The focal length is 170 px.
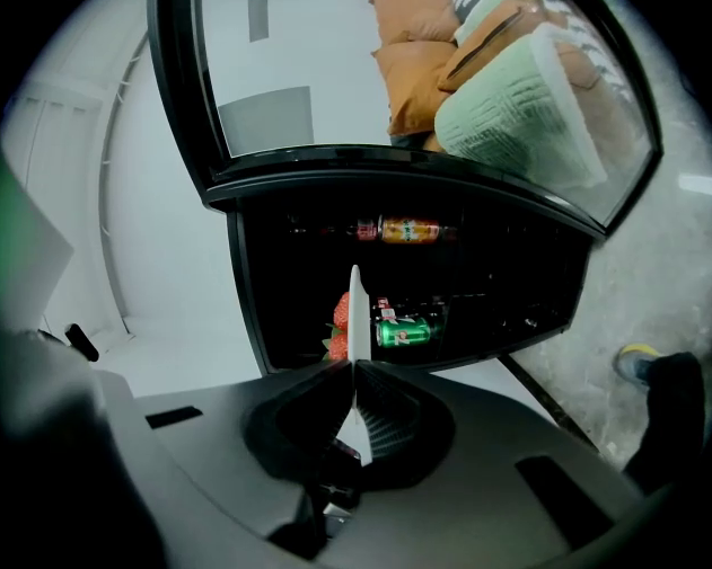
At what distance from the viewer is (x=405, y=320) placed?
0.37 m

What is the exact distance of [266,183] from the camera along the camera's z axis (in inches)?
6.28

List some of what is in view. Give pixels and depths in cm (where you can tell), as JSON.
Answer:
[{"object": "strawberries", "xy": [339, 314]}, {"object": "green can", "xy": [403, 331], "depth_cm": 34.9}]

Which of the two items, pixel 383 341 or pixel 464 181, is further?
pixel 383 341

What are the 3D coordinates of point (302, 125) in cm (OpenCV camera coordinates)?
(-5.6, -16.6, 13.4)

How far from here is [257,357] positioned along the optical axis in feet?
0.97

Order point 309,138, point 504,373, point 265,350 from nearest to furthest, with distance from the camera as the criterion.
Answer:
point 309,138, point 265,350, point 504,373

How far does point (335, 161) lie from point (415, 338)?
347mm

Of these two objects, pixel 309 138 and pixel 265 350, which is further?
pixel 265 350

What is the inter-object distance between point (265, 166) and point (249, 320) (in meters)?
0.24

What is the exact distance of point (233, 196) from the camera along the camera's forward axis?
0.16m

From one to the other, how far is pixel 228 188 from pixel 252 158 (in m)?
0.04

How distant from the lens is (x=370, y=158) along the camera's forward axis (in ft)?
0.52

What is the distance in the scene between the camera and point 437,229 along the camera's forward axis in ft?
0.98

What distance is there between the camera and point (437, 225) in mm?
297

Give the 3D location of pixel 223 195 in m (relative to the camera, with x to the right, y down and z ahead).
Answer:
(-0.158, -0.105, 0.159)

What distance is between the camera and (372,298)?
0.49 metres

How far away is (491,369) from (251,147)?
1.05 metres
